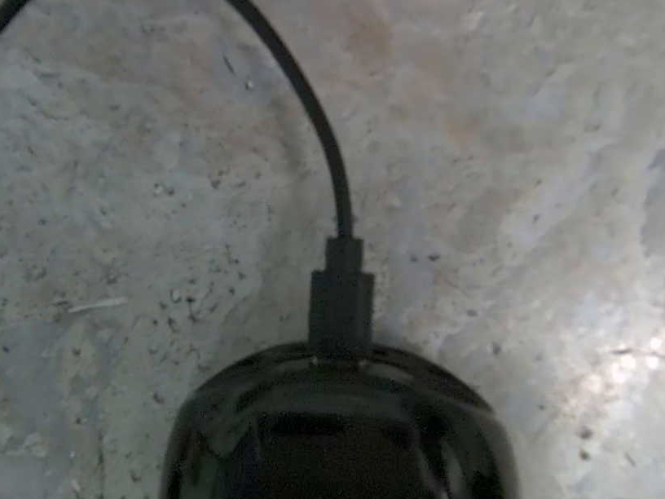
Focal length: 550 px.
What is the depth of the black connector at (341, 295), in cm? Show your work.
Real size ≈ 1.0 cm
Endpoints: (310, 294), (373, 297)
Size in the image = √((373 − 310)² + (297 − 294)²) = 63 px
Depth = focal length × real size ÷ size in the image = 550 × 1.0 ÷ 63 = 8.7 cm
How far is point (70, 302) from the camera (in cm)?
10.7
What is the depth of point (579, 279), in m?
0.094
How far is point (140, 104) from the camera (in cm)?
10.1
